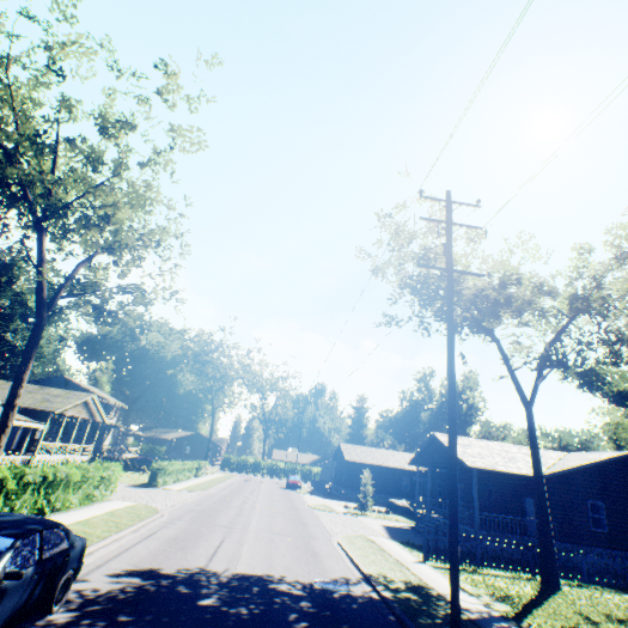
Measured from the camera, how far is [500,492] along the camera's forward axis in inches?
1167

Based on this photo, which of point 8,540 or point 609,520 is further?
point 609,520

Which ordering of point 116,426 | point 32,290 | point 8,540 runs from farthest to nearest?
point 32,290 > point 116,426 > point 8,540

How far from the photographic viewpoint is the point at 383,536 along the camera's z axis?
23386mm

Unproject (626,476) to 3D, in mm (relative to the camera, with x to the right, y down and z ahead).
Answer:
(19705, 10190, 25010)

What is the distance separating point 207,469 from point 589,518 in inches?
1720

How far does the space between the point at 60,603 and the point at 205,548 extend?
281 inches

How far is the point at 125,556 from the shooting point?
39.3 feet

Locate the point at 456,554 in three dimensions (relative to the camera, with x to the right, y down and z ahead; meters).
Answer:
(3.19, 5.37, 8.94)

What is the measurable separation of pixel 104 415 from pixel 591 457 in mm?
42817

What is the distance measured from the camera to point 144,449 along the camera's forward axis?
7837 centimetres

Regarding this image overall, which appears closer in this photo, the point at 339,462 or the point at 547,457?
the point at 547,457

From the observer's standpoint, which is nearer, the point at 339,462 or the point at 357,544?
the point at 357,544

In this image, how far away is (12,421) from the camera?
1799 centimetres

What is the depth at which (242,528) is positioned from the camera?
19369 mm

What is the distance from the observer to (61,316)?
67.7 meters

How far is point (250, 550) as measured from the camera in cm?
1504

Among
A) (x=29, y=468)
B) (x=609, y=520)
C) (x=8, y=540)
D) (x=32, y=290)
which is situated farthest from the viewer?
(x=32, y=290)

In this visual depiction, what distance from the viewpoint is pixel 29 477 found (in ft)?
44.6

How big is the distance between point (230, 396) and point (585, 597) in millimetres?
56144

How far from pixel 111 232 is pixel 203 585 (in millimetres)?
15663

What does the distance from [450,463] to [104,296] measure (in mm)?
19549

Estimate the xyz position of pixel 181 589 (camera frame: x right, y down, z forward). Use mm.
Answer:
(-3351, 6887, 9983)
